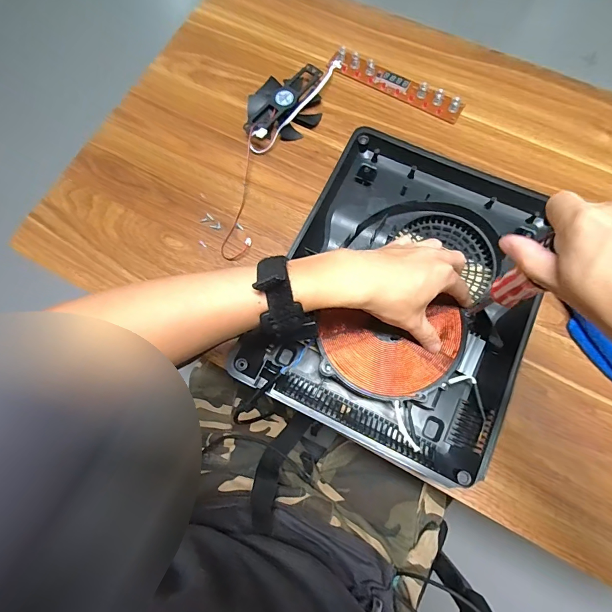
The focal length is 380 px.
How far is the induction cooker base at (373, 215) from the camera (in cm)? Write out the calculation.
Edge pixels: (494, 176), (351, 441)
Real size ≈ 34.5 cm
Size in the image = √((494 - 351)² + (441 - 176)²) = 301 px
Depth = focal length · real size / size in the image = 380 · 34.5 / 301 = 43.6 cm
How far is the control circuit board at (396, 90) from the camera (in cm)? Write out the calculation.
Edge pixels: (332, 56), (460, 113)
Real size ≈ 20.3 cm
Size in the image = √((460 - 332)² + (113 - 56)²) = 140 px
Depth = focal length · real size / size in the image = 380 · 20.3 / 140 = 55.1 cm
